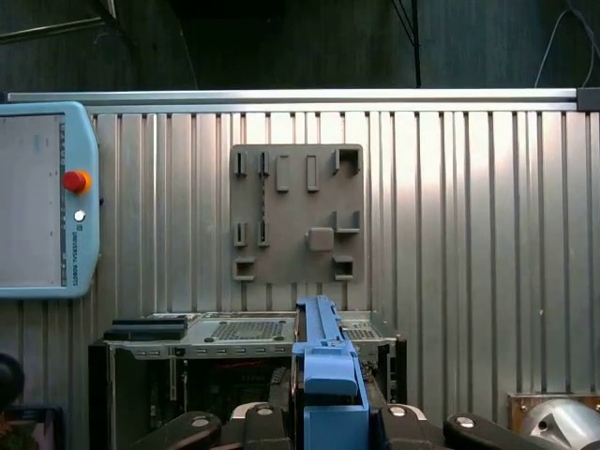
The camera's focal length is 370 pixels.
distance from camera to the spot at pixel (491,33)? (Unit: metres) It's 1.44 metres away.
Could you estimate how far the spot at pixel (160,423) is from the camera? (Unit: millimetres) It's roughly 565 millimetres from the lens.
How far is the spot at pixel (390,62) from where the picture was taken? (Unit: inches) Roughly 56 inches from the viewpoint.
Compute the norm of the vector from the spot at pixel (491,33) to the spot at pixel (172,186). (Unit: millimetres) ~1464 millimetres
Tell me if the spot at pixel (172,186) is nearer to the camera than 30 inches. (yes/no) Yes
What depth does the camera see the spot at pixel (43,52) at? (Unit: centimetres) Close to 143 centimetres.
